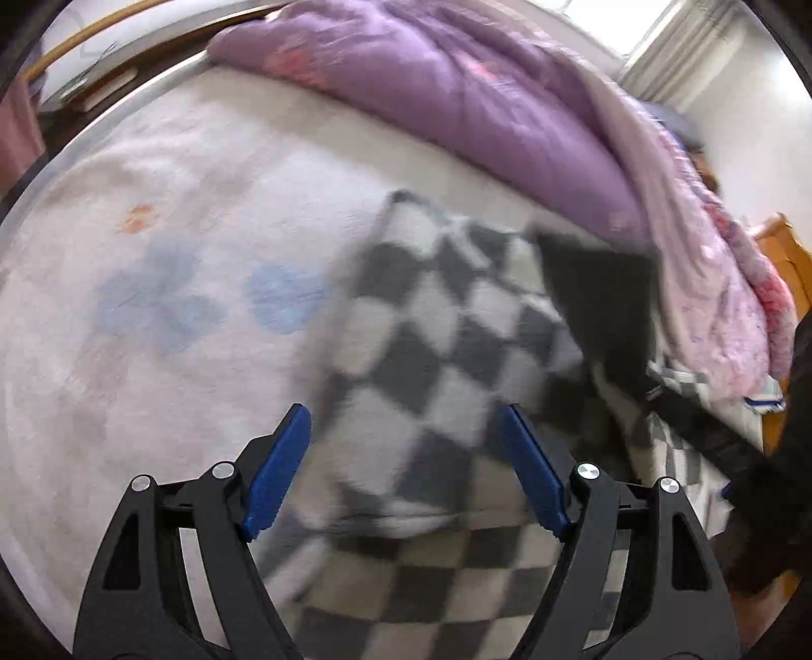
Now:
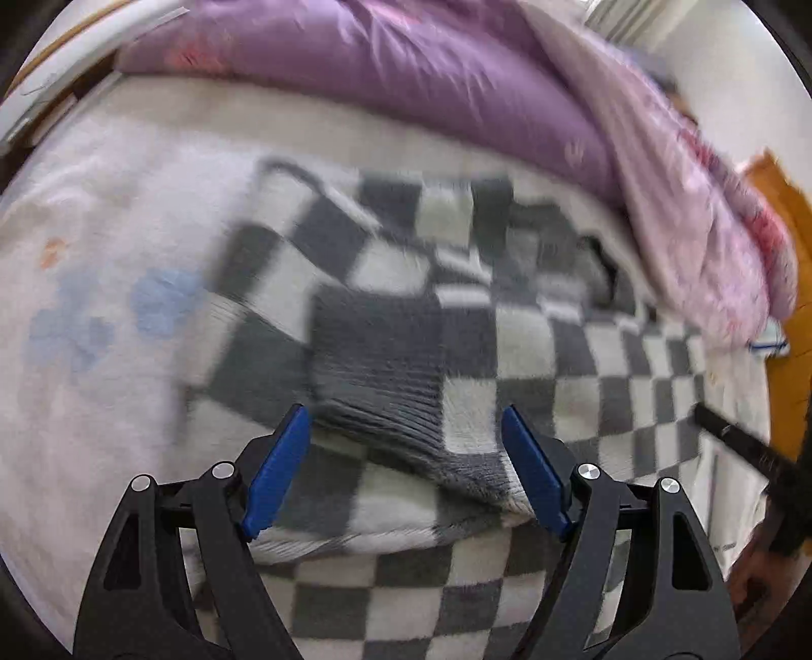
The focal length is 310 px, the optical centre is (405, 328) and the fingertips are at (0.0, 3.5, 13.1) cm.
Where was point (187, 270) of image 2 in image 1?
[311, 270]
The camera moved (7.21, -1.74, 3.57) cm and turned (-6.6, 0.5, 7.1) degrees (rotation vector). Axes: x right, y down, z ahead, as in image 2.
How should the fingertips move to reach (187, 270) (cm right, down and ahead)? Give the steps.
In image 1: (311, 270)
Lens distortion: too large to triangulate
Depth by eye ~ 16.9 cm
Right of the camera ~ -14.8 cm
Down from the camera ~ -4.0 cm
From the fingertips = (right, down, depth) - fingertips = (-14.8, -4.0, 16.9) - (0.0, 3.5, 13.1) = (-14.8, -7.5, 3.8) cm
Between the fingers? no
